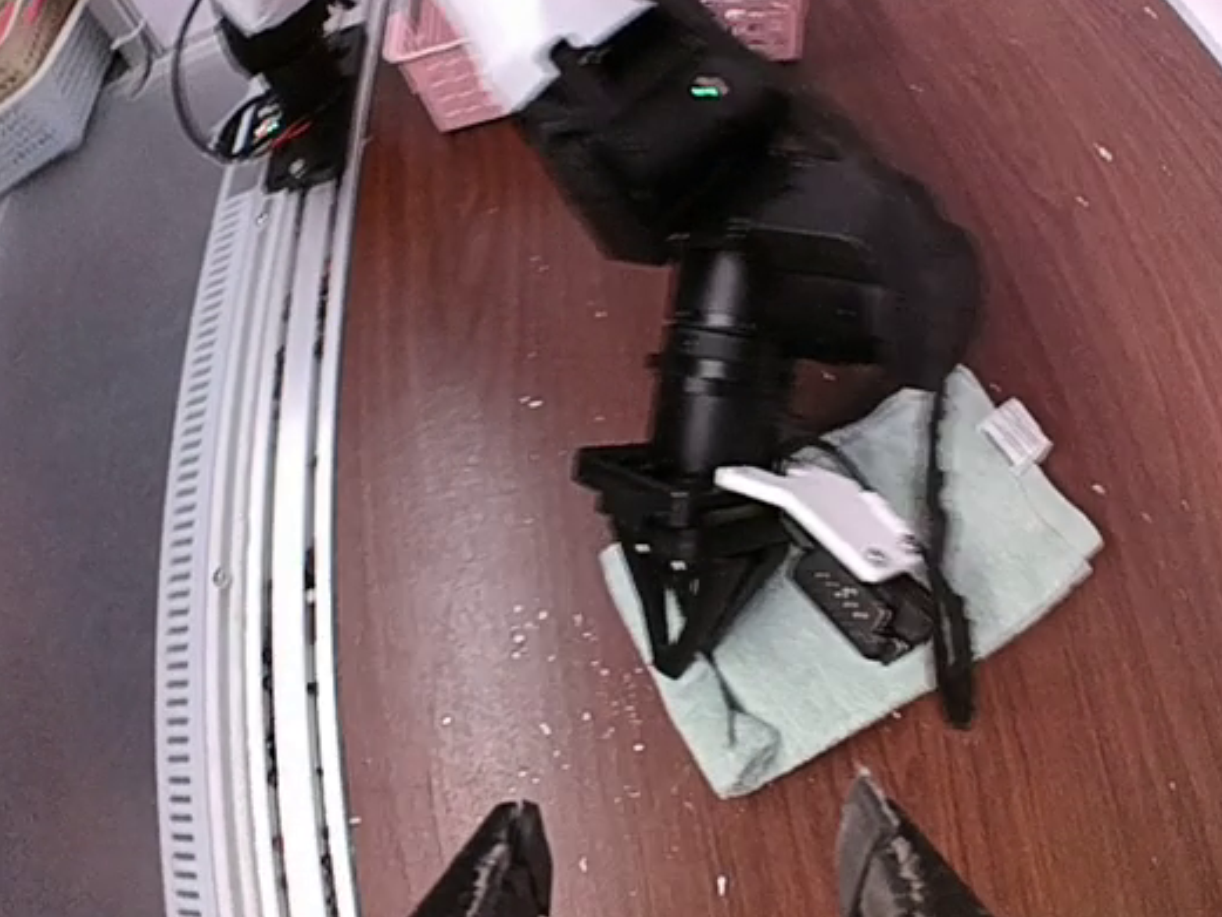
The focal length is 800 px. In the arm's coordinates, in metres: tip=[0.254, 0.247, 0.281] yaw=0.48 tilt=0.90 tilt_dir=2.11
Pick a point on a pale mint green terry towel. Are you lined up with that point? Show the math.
Pale mint green terry towel: at (789, 690)
Where the gripper would land if lowered vertically: (741, 811)
Error right in the picture ≈ 0.023 m
Error up in the picture ≈ 0.055 m
Picture right, in the arm's axes = (cos(yaw), sin(yaw)) = (cos(0.48), sin(0.48)) = (0.887, 0.462)
Picture up, in the arm's axes = (-sin(yaw), cos(yaw)) = (-0.462, 0.887)
Move = error right × picture right + error up × picture up = 0.023 × (0.887, 0.462) + 0.055 × (-0.462, 0.887) = (-0.005, 0.059) m
Target = tip + move = (0.254, 0.247) + (-0.005, 0.059) = (0.249, 0.306) m
Distance to move = √((-0.005)² + 0.059²) = 0.059 m
Lined up (within 0.02 m)? 0.059 ≥ 0.02, so no
